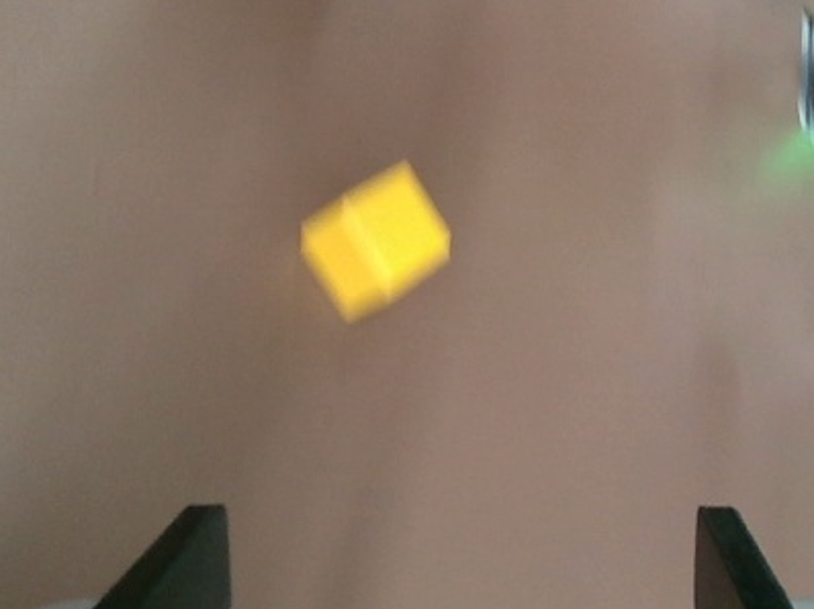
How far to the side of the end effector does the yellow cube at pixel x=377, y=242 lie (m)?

For the yellow cube at pixel x=377, y=242: 0.060 metres left.

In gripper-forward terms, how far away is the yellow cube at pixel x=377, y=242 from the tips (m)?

Something like 0.238 metres.

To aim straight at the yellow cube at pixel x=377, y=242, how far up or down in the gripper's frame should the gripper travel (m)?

A correction of 0.032 metres up.

